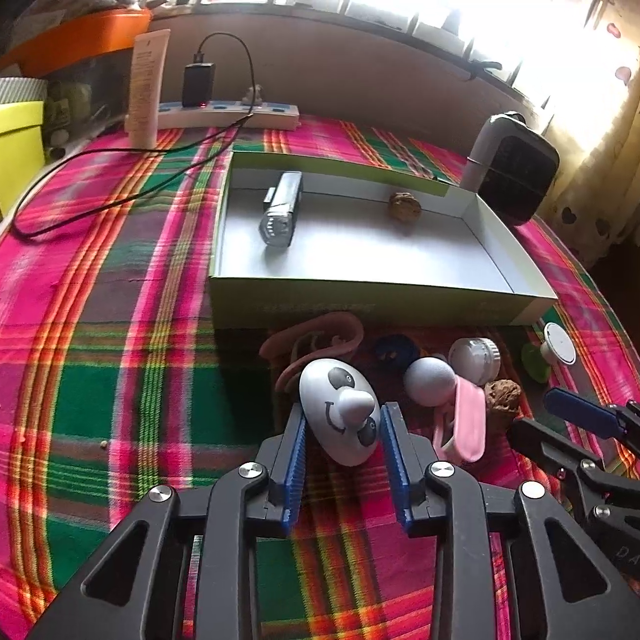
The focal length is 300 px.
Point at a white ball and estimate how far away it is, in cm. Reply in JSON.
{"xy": [428, 380], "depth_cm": 13.6}
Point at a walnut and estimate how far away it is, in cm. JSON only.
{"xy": [404, 204], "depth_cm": 23.1}
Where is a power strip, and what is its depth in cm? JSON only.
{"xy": [227, 113], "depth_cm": 30.0}
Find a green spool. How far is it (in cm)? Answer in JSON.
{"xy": [548, 349], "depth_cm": 16.8}
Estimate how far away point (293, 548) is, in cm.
9.5
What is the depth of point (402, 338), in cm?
15.0
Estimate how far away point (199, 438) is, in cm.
11.0
